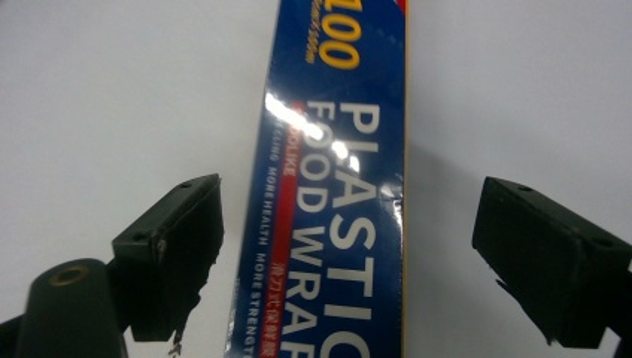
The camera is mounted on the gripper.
Range to the box at column 336, row 185, in cm? Leave out the unit.
10.7
Let me know the depth of the spot at pixel column 497, row 124. (in cm) Leave out the unit.
16.8
Taking depth into account, what's the distance between the box at column 336, row 185 and the spot at pixel column 503, row 184, in cm? Leave out the unit.
4.8
